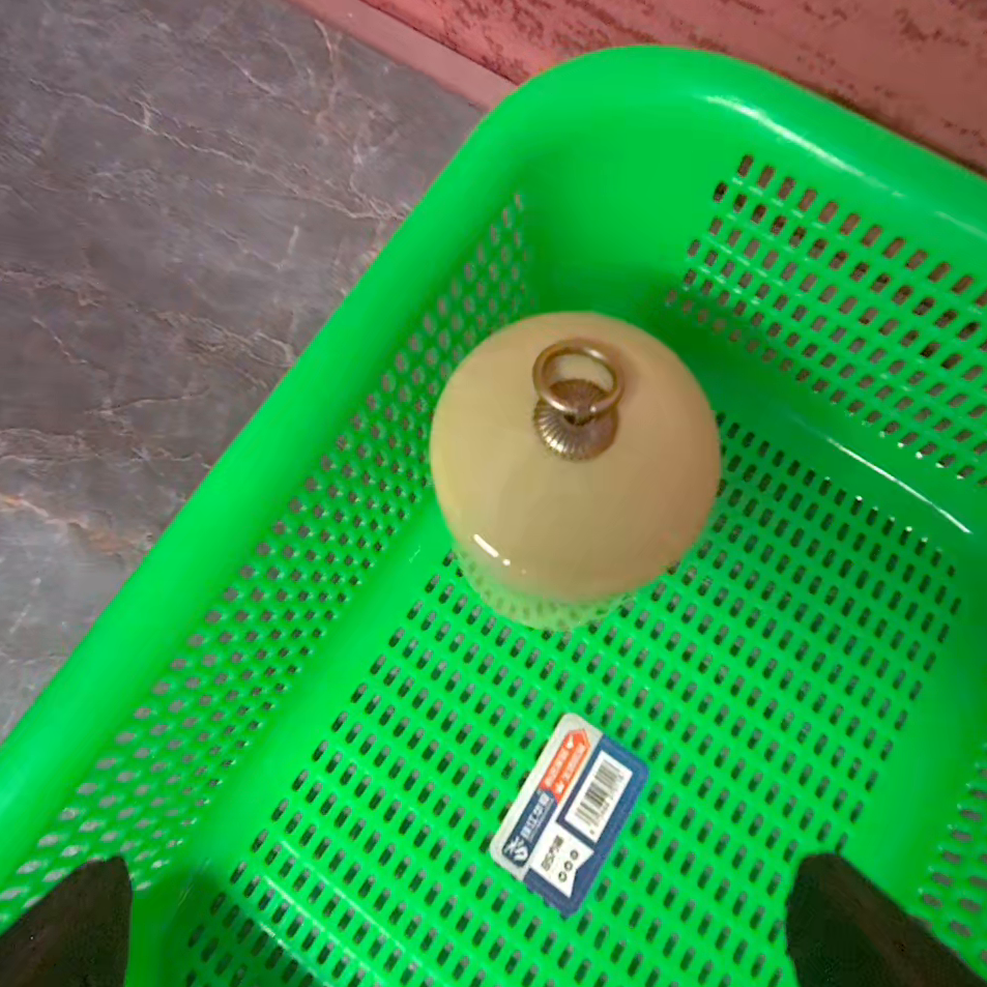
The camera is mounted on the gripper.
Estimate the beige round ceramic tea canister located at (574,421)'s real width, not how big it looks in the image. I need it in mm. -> 80 mm.
